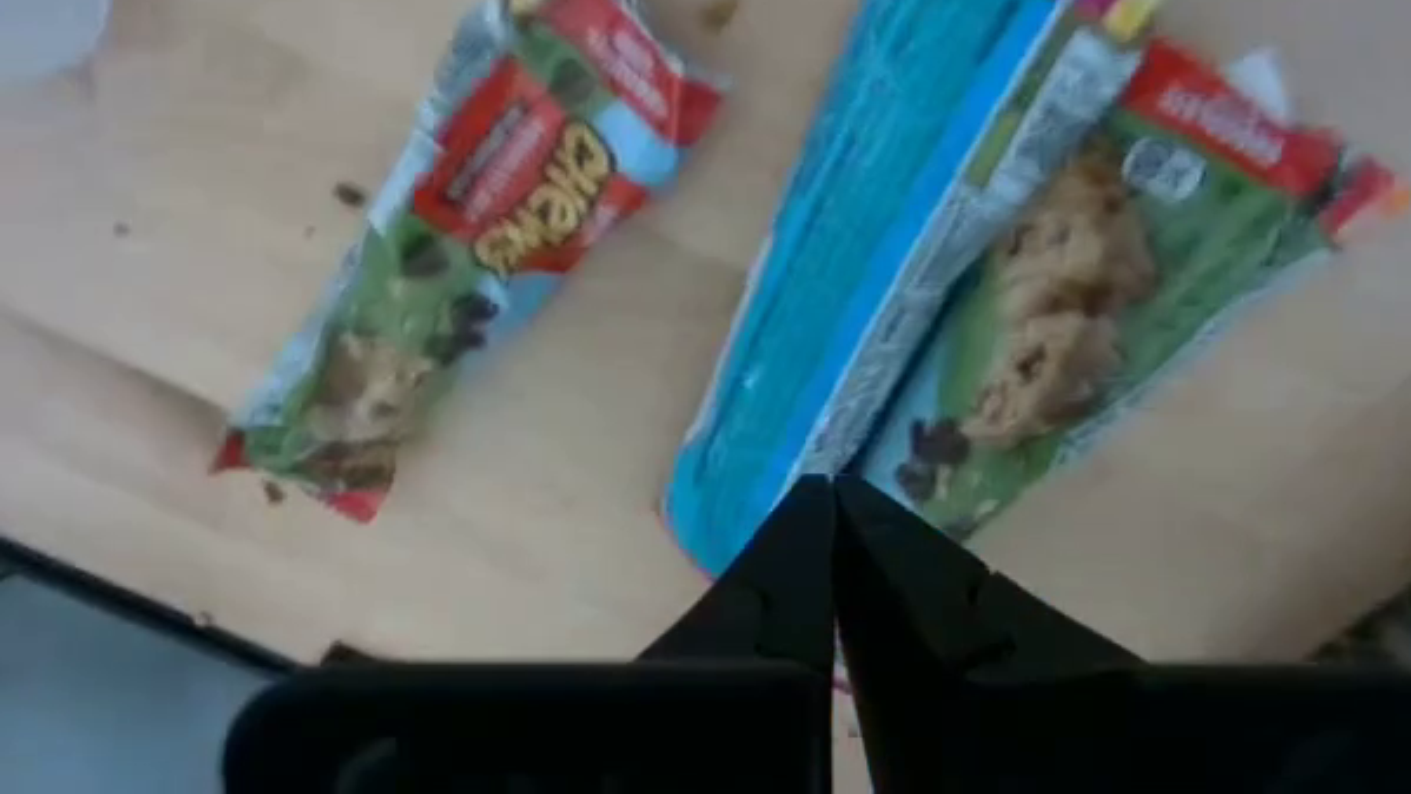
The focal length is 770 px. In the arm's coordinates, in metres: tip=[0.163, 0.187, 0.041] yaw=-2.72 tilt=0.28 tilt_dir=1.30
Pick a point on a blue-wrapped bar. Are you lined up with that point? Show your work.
Blue-wrapped bar: at (884, 253)
Going straight down, the gripper lands at: (849, 390)
Error right in the picture ≈ 0.003 m
Error up in the picture ≈ 0.025 m
Picture right, in the arm's axes = (cos(yaw), sin(yaw)) = (cos(-2.72), sin(-2.72)) = (-0.912, -0.409)
Picture up, in the arm's axes = (-sin(yaw), cos(yaw)) = (0.409, -0.912)
Move = error right × picture right + error up × picture up = 0.003 × (-0.912, -0.409) + 0.025 × (0.409, -0.912) = (0.007, -0.024) m
Goal = tip + move = (0.163, 0.187) + (0.007, -0.024) = (0.170, 0.163) m
Length of the move = √(0.007² + (-0.024)²) = 0.025 m
Lined up (within 0.02 m)? 0.025 ≥ 0.02, so no
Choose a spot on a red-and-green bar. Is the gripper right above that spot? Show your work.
Red-and-green bar: at (460, 206)
Going straight down, the gripper lands at: (849, 390)
Error right in the picture ≈ -0.072 m
Error up in the picture ≈ 0.026 m
Picture right, in the arm's axes = (cos(yaw), sin(yaw)) = (cos(-2.72), sin(-2.72)) = (-0.912, -0.409)
Picture up, in the arm's axes = (-sin(yaw), cos(yaw)) = (0.409, -0.912)
Move = error right × picture right + error up × picture up = -0.072 × (-0.912, -0.409) + 0.026 × (0.409, -0.912) = (0.076, 0.006) m
Goal = tip + move = (0.163, 0.187) + (0.076, 0.006) = (0.239, 0.193) m
Length of the move = √(0.076² + 0.006²) = 0.076 m
Lined up (within 0.02 m)? 0.076 ≥ 0.02, so no
